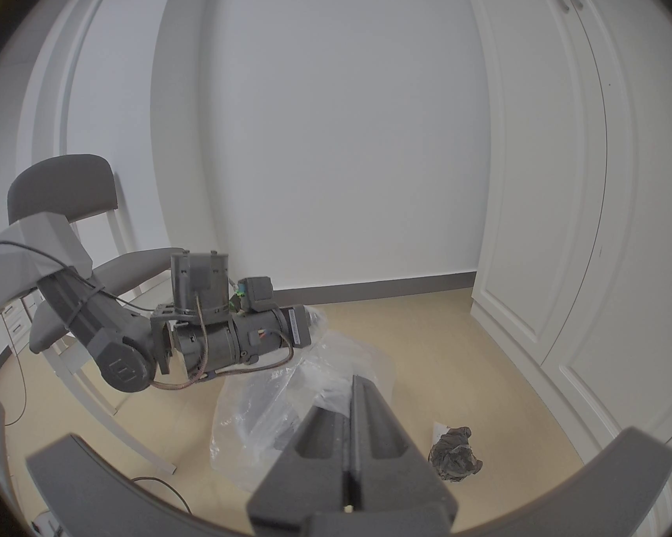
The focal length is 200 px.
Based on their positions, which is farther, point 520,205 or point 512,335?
point 512,335

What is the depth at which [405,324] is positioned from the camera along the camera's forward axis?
76.2 cm

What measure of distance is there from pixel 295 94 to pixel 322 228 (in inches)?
21.07

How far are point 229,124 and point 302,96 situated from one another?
0.298m

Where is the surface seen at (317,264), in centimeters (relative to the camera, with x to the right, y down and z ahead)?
(-7.9, -1.9, 88.1)

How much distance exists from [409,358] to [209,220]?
3.026 ft

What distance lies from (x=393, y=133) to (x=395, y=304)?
2.365 feet

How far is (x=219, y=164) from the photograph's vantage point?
695 millimetres

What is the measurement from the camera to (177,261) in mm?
152

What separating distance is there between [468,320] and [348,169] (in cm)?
78.0

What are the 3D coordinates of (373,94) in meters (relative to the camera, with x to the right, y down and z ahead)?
(0.131, -0.650, 0.609)

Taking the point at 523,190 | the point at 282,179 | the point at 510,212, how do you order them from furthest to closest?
1. the point at 282,179
2. the point at 510,212
3. the point at 523,190

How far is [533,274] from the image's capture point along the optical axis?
414mm

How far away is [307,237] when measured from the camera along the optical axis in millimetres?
833

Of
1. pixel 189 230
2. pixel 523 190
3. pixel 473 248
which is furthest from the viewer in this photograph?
pixel 473 248

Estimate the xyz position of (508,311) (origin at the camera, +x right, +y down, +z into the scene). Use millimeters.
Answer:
(561, 139, 517)

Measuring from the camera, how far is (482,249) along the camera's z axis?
63.8 centimetres

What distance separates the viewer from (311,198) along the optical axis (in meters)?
0.769

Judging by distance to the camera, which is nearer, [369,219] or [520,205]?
[520,205]

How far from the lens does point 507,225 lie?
49.8cm

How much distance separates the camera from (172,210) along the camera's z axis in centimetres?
53.0

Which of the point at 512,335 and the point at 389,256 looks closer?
the point at 512,335

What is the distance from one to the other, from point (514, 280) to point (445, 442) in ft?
1.671
